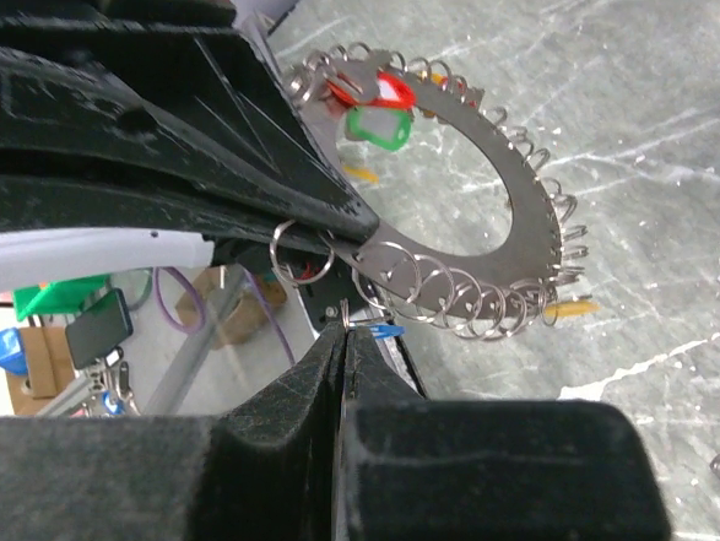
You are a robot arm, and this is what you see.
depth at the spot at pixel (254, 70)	16 cm
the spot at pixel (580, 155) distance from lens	38 cm
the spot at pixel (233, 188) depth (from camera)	13 cm
